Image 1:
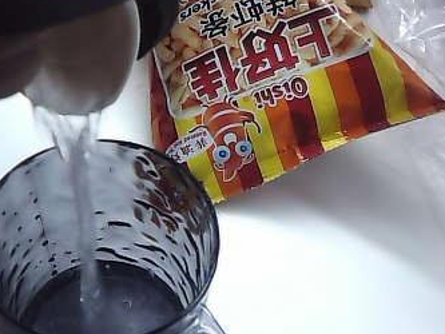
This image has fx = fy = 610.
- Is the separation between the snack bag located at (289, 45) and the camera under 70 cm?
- Yes.
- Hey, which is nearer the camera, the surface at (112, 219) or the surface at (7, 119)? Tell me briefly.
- The surface at (112, 219), I think.
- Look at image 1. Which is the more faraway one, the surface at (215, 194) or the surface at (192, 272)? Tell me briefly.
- Probably the surface at (215, 194).
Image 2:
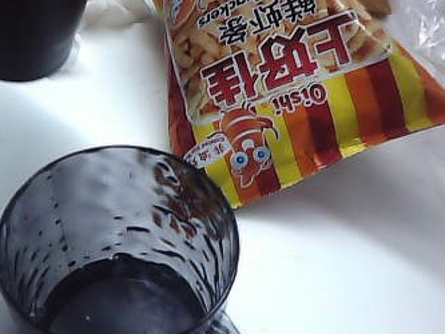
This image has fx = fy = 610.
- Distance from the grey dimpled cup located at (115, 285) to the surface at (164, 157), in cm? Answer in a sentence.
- They're about 8.9 cm apart.
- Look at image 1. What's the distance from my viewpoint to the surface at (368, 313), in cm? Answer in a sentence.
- It's 29.1 cm away.
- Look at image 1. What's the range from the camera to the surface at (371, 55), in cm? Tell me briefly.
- 30.8 cm, roughly.
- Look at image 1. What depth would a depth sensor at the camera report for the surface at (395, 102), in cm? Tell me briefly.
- Roughly 30.8 cm from the viewpoint.
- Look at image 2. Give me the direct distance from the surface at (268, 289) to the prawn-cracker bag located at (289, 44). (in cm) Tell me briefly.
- Looks like 12.1 cm.
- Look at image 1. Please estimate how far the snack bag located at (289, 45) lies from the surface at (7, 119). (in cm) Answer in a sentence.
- That's roughly 15.9 cm.
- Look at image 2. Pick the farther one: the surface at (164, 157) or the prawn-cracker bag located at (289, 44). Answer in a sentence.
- The prawn-cracker bag located at (289, 44) is more distant.
